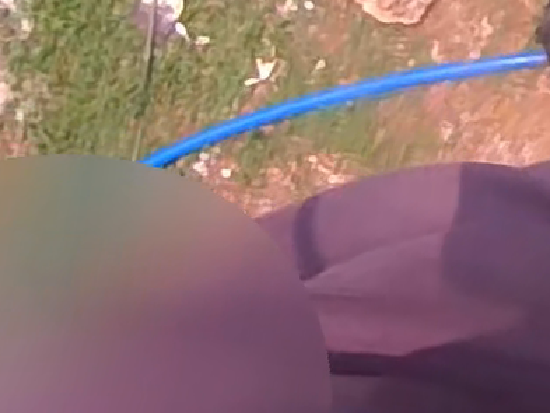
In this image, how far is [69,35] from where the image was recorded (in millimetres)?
1683

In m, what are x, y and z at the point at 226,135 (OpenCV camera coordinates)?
(-0.077, -0.115, 1.597)

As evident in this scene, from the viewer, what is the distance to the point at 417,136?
1524mm

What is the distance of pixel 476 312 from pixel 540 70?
126.5 centimetres

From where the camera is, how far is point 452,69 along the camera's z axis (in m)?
1.495

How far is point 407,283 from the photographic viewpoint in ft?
0.868

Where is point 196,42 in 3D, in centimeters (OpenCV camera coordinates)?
(-12.5, -26.6, 161.8)

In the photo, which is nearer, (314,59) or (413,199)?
(413,199)

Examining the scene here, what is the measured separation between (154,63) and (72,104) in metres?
0.155

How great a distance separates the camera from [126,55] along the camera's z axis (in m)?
1.645

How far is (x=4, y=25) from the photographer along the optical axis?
1730 mm

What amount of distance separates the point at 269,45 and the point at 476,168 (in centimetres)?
129.3

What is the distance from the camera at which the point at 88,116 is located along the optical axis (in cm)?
166.0

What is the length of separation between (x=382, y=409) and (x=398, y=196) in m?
0.114

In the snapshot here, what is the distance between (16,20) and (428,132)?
0.733m

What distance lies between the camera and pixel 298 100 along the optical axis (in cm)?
158.0

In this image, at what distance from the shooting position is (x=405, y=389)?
0.715ft

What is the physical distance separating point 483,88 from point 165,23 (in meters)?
0.529

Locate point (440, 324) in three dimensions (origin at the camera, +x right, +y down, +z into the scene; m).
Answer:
(0.042, 0.030, 0.250)
